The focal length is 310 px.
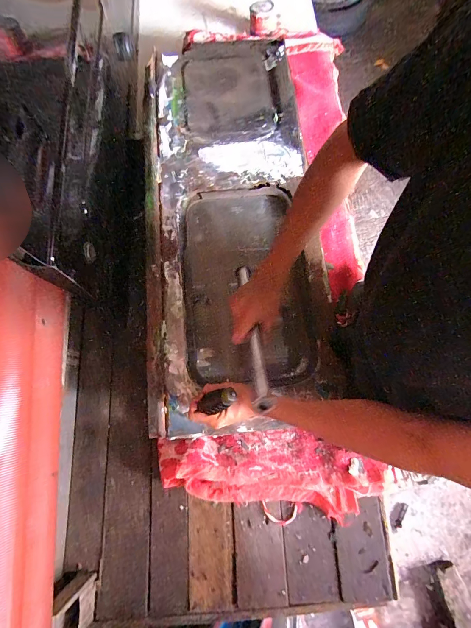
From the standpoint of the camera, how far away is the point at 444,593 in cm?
114.4

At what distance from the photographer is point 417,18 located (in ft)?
5.795

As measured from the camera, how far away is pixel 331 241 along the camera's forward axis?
754mm

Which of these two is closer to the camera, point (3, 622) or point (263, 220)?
point (3, 622)

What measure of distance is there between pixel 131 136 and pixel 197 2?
62.4 cm

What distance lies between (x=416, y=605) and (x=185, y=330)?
54.92 inches

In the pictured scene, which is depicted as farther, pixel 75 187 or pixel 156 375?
pixel 75 187

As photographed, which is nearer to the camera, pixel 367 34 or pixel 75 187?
pixel 75 187

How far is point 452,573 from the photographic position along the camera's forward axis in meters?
1.146

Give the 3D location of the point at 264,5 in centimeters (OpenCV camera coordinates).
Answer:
(8.3, -88.3, 89.8)

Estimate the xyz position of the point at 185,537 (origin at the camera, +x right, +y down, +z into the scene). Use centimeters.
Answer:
(-9.7, 43.4, 60.3)

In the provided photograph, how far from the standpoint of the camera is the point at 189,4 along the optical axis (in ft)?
3.332

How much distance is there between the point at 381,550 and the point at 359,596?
87 mm

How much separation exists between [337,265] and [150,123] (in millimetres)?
576

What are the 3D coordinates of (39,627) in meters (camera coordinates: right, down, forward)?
(-0.273, 0.438, 0.434)

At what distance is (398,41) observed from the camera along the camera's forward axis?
1804mm

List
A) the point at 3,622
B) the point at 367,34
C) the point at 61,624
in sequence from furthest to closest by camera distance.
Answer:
the point at 367,34 > the point at 61,624 > the point at 3,622

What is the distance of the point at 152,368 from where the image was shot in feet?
1.978

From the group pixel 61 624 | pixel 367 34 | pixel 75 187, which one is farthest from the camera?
pixel 367 34

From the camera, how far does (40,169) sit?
0.672 meters

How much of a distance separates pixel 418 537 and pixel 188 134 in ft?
5.320

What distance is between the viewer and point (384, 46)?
5.929 ft

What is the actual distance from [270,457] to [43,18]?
5.288ft
